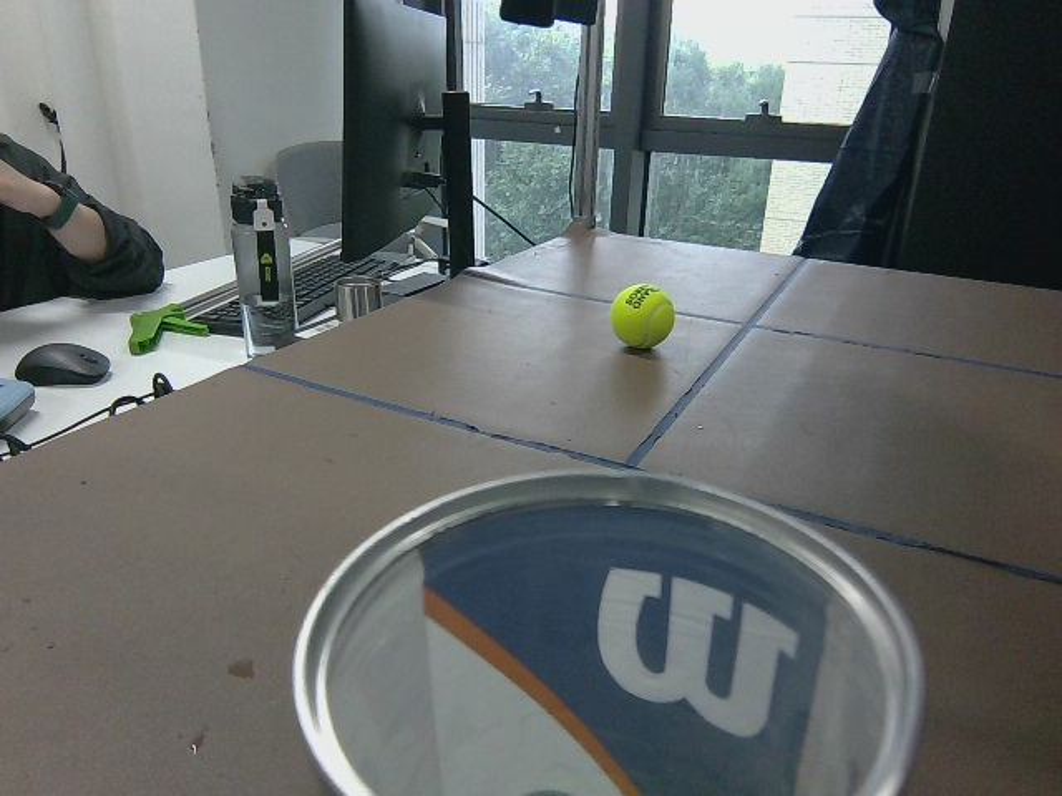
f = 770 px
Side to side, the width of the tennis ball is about 0.064 meters.
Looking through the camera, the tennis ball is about 0.782 meters away.
